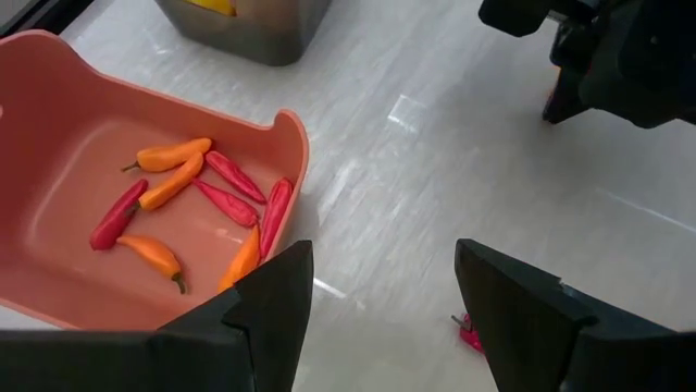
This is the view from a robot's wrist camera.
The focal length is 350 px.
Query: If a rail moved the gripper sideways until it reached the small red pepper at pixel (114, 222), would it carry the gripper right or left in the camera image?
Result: Left.
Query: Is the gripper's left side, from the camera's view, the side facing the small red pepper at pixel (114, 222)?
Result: Yes.
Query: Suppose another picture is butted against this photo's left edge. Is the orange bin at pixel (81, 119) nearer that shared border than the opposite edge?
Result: Yes.
